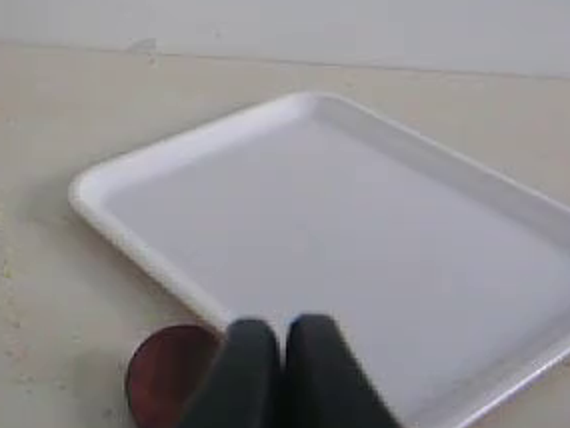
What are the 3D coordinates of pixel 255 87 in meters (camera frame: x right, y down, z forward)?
(-0.020, -0.086, 0.662)

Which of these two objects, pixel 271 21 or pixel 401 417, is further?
pixel 271 21

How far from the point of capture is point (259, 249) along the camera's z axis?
499mm

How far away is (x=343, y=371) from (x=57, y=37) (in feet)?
2.158

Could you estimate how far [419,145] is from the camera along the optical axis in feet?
1.883

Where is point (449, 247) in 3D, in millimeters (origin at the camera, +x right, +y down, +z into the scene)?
(83, 16, 502)

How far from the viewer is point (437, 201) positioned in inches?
21.13

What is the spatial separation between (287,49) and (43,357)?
1.085 ft

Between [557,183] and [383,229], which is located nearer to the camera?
[383,229]

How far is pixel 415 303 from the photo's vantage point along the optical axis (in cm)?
46.4

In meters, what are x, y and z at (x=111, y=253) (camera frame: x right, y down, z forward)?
(-0.087, 0.019, 0.500)

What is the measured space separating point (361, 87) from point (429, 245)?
189 mm

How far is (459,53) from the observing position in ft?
2.210

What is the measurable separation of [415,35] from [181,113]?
6.78 inches

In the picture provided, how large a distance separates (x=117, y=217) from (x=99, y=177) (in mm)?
33

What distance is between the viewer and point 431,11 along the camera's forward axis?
659mm

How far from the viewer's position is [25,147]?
0.594 metres

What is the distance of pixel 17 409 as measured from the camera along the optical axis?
0.410m

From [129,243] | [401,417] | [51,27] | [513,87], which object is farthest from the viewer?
[51,27]

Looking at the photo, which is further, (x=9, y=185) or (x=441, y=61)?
(x=441, y=61)

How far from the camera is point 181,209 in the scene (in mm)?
531

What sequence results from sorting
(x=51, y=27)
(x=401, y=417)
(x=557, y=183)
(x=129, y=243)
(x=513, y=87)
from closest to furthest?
(x=401, y=417)
(x=129, y=243)
(x=557, y=183)
(x=513, y=87)
(x=51, y=27)

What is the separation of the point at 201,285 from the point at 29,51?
12.67 inches
